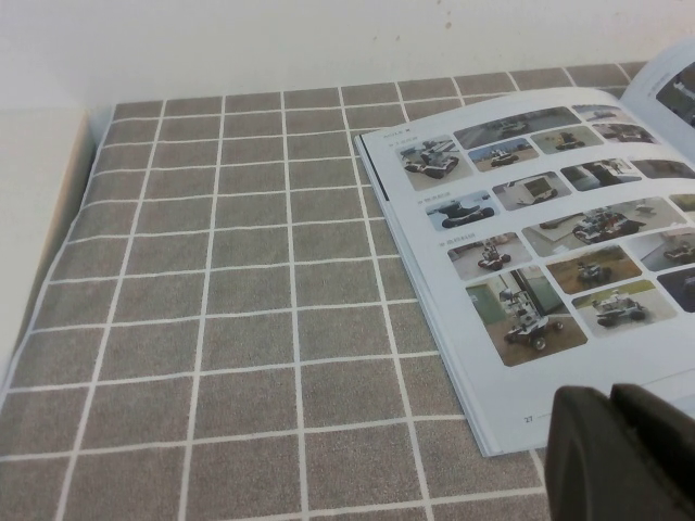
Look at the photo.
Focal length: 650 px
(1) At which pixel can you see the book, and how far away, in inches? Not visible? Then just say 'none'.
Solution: 521,238, 15.4in
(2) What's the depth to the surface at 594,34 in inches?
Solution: about 23.1in
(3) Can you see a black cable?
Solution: nope
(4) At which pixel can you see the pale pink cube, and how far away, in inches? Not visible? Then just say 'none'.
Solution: none
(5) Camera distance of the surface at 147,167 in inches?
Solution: about 19.7in
